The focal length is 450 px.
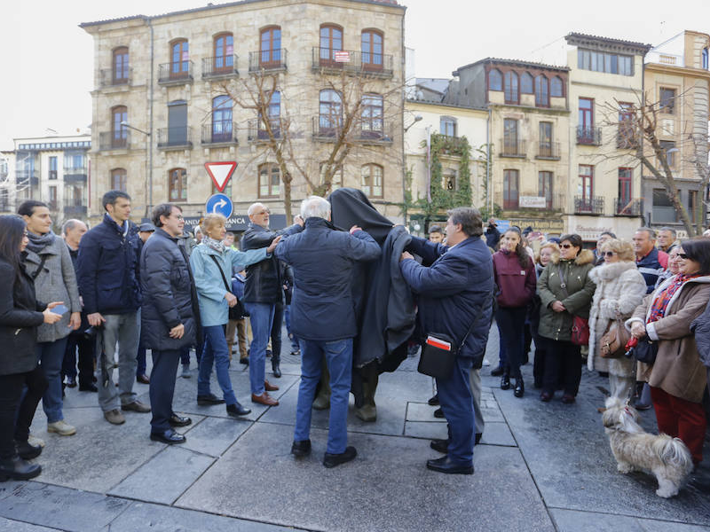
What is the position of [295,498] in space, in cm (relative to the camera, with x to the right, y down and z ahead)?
(-41, 163, 316)

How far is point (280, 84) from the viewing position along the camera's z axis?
2257 cm

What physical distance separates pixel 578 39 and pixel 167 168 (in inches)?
978

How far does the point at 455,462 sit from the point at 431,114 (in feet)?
77.9

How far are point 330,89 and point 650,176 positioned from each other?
66.8ft

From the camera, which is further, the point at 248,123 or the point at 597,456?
the point at 248,123

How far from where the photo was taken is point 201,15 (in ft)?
77.3

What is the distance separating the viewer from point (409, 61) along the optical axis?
2719cm

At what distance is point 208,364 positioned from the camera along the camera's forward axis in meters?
4.96

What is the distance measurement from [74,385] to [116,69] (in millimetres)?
24909

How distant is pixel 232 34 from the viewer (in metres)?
23.4

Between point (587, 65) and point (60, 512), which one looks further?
point (587, 65)

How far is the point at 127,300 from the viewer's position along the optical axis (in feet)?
15.0

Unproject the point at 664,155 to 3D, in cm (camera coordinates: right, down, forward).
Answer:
(847, -303, 1269)

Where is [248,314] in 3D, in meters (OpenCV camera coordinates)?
(-1.25, 0.56, 5.26)

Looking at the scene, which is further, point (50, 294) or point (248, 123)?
point (248, 123)

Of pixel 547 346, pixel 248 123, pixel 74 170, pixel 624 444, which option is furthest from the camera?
pixel 74 170

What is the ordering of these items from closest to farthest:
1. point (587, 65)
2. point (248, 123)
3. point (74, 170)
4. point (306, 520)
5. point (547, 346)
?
1. point (306, 520)
2. point (547, 346)
3. point (248, 123)
4. point (587, 65)
5. point (74, 170)

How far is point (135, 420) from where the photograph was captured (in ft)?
14.8

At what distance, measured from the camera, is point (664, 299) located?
154 inches

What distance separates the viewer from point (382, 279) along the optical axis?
3851 mm

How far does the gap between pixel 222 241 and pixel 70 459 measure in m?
2.43

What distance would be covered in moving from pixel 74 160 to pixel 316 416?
48.2 m
